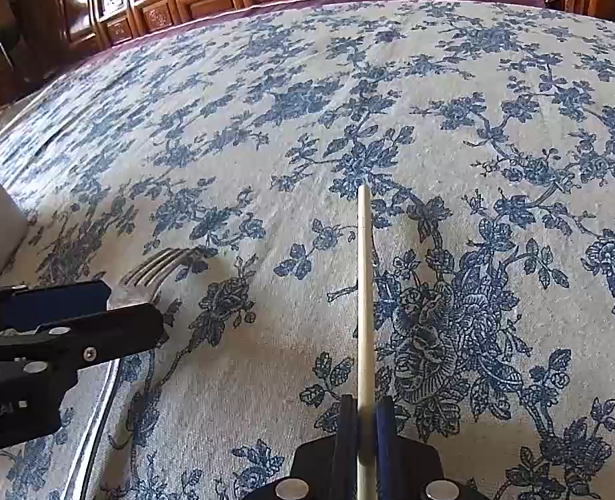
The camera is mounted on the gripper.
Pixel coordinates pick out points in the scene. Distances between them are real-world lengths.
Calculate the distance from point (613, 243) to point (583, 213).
2.2cm

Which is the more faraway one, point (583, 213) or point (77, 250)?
point (77, 250)

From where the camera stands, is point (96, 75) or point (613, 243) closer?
point (613, 243)

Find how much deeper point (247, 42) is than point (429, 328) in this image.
29.0cm

